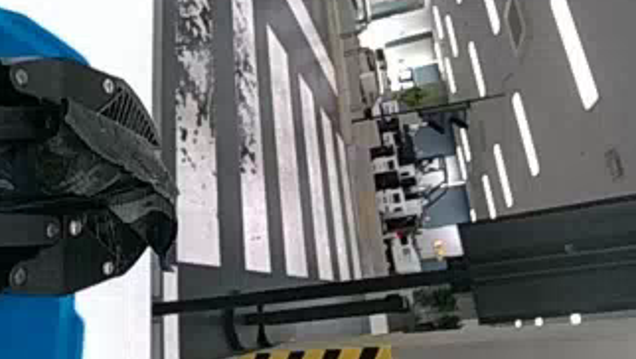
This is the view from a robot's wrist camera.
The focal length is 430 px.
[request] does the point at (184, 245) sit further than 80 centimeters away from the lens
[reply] yep
